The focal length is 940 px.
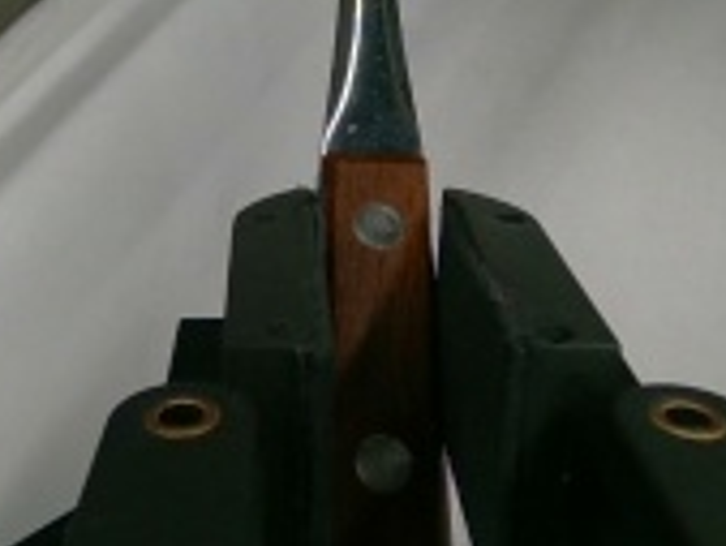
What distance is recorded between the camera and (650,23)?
24.5 centimetres

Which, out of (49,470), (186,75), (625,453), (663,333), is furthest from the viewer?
(186,75)

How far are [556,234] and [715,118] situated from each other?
56mm

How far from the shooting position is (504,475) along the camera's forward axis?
76 mm

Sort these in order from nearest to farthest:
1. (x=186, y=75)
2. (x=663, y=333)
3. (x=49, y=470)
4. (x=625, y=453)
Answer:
1. (x=625, y=453)
2. (x=49, y=470)
3. (x=663, y=333)
4. (x=186, y=75)

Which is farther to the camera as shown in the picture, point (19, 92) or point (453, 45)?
point (453, 45)

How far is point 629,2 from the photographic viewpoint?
0.816ft

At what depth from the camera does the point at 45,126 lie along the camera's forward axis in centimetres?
20.8

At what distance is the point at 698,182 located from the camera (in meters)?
0.220

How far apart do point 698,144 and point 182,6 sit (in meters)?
0.131

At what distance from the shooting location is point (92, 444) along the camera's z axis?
0.174 metres

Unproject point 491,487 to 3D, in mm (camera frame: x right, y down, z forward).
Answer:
(10, 17, 78)

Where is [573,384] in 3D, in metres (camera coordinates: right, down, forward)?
(0.016, 0.008, 0.073)

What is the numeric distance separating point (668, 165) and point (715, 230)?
0.74 inches

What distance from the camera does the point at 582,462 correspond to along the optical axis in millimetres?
74

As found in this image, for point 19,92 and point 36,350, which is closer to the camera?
point 36,350

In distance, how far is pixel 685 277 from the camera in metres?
0.207

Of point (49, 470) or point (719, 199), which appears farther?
point (719, 199)

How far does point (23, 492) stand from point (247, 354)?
11.4cm

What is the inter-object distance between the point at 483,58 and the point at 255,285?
16.5 cm

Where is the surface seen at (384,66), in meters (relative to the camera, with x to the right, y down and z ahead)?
(0.002, -0.023, 0.103)

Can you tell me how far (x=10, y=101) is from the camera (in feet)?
0.689
